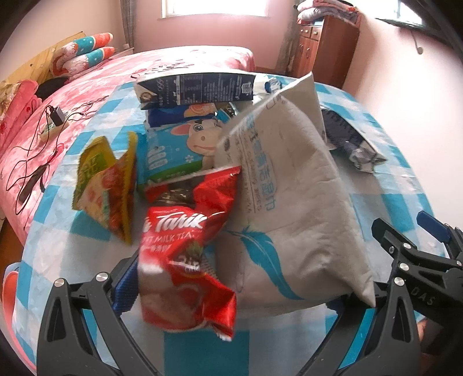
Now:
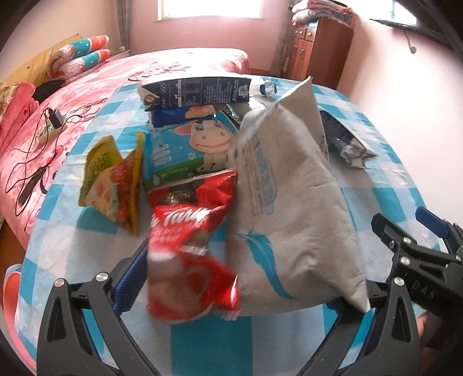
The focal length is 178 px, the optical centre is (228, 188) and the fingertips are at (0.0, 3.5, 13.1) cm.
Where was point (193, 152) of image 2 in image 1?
[191, 154]
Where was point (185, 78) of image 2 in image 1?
[184, 74]
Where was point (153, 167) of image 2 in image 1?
[148, 170]
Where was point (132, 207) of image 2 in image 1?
[124, 214]
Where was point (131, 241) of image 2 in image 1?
[124, 249]
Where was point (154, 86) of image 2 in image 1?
[151, 82]
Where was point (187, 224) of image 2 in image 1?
[180, 231]
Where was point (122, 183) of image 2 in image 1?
[113, 189]
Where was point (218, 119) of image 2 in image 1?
[218, 118]
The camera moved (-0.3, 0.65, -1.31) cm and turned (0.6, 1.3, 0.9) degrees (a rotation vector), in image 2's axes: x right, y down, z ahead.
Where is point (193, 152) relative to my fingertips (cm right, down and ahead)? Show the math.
Same point in image 1: (191, 154)
Lens distortion: small
Corrected for the turn = (191, 154) rotated by (-0.6, -1.3, -0.9) degrees = (186, 156)
Disparity in x = 186 - 193 = -7 px, too small to triangulate
Depth by eye ≈ 15.6 cm
Right of the camera ≈ -3.2 cm
Down from the camera ≈ -3.3 cm
Offset = (right, down, depth) - fingertips = (-3.2, -3.3, 15.6) - (0.0, 3.5, 13.1) = (-3.2, -6.8, 2.5) cm
If I closed now, would that point be between the fingertips? no
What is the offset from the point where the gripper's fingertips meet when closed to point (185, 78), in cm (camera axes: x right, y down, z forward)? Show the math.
Same point in image 1: (184, 74)
Lens distortion: too large to triangulate
Depth by eye ≈ 16.2 cm
Right of the camera ≈ -4.7 cm
Down from the camera ≈ -12.0 cm
Offset = (right, down, depth) - fingertips = (-4.7, -12.0, 16.2) - (0.0, 3.5, 13.1) = (-4.7, -15.5, 3.1) cm
If I closed now, would that point be between the fingertips? no
